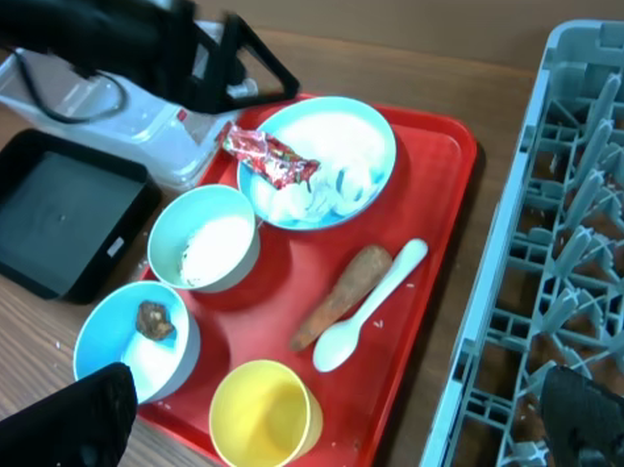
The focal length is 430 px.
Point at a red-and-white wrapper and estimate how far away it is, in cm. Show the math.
Pixel: (270, 158)
Endpoints: (256, 172), (275, 138)
Size in pixels = √((275 - 256)² + (172 - 138)²) = 39 px
Physical size ≈ 4.6 cm
Depth = focal length × physical size / size in pixels = 430 × 4.6 / 39 = 50.7 cm
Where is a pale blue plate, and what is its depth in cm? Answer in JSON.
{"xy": [250, 178], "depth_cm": 50.8}
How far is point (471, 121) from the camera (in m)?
0.49
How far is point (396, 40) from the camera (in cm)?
55.8
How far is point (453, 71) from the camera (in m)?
0.53
